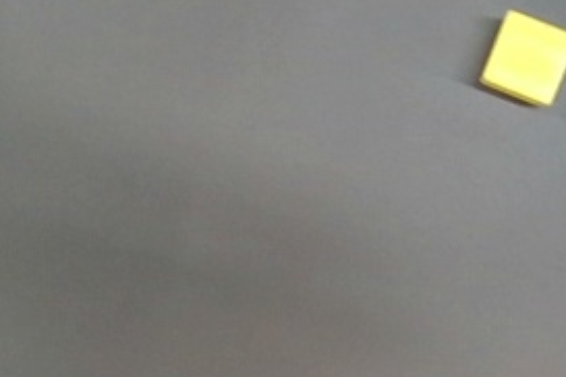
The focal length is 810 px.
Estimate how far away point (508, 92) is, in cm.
54.7
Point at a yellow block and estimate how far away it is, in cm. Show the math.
Location: (531, 54)
Opposite edges: (515, 95), (544, 22)
Span in the image = √((544 − 515)² + (95 − 22)²) = 79 px
Real span ≈ 5.0 cm
Depth = focal length × real span ÷ span in the image = 810 × 5.0 ÷ 79 = 51.3 cm
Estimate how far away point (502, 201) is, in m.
0.59
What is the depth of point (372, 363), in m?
0.62
